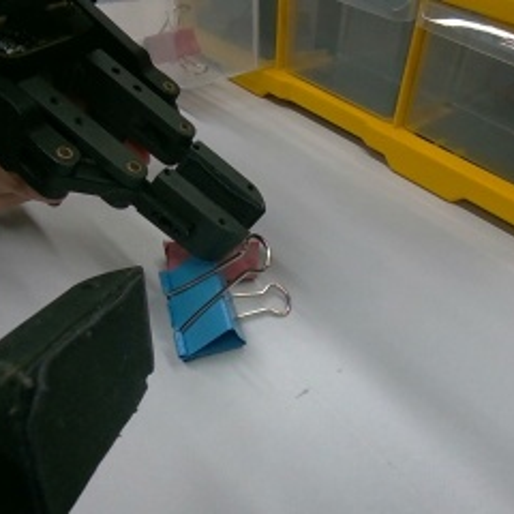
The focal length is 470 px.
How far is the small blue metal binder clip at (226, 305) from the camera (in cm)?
19.8
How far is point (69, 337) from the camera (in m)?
0.06
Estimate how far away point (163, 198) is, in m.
0.17
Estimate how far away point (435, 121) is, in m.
0.30
